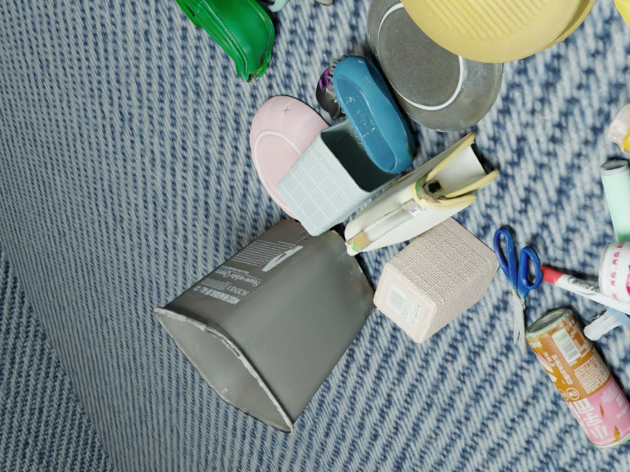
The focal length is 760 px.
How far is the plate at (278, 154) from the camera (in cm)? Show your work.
Edge pixels: (304, 102), (271, 198)
Physical size across the line of sight ≈ 13.6 cm
Apparent size = sqrt((304 - 271)^2 + (198 - 102)^2) = 102 px
Depth = focal length * physical size / apparent size = 760 * 13.6 / 102 = 101.3 cm
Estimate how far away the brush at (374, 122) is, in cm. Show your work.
Edge pixels: (342, 58), (405, 170)
Physical size across the line of sight ≈ 13.9 cm
Apparent size = sqrt((405 - 342)^2 + (170 - 58)^2) = 129 px
Depth = focal length * physical size / apparent size = 760 * 13.9 / 129 = 81.9 cm
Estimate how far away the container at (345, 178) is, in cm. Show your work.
Edge pixels: (292, 213), (364, 150)
Physical size across the line of sight ≈ 11.2 cm
Apparent size = sqrt((364 - 292)^2 + (213 - 150)^2) = 96 px
Depth = focal length * physical size / apparent size = 760 * 11.2 / 96 = 88.7 cm
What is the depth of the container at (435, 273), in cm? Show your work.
Edge pixels: (389, 318), (482, 241)
Physical size across the line of sight ≈ 13.8 cm
Apparent size = sqrt((482 - 389)^2 + (318 - 241)^2) = 121 px
Depth = focal length * physical size / apparent size = 760 * 13.8 / 121 = 86.7 cm
